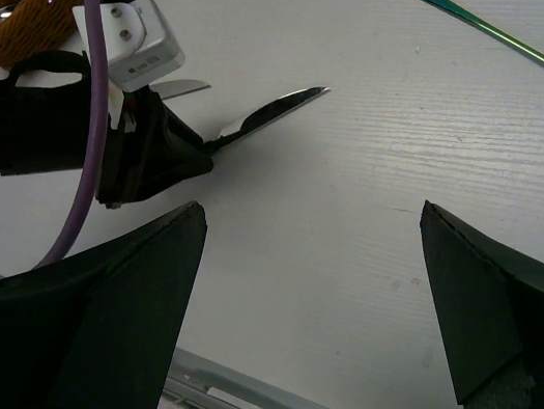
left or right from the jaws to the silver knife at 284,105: Left.
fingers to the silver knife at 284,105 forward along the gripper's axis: 188 millimeters.
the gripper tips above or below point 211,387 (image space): Above.
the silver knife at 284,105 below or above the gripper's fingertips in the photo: Above.
